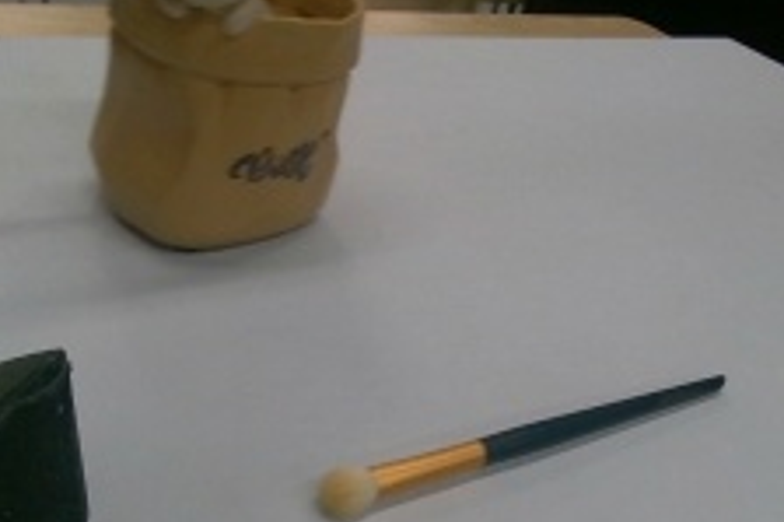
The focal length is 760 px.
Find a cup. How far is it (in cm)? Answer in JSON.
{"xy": [222, 106], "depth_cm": 22.1}
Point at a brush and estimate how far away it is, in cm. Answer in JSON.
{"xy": [512, 443], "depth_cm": 21.0}
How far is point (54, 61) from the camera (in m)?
0.341
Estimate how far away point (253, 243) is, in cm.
26.6
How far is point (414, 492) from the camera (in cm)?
19.8
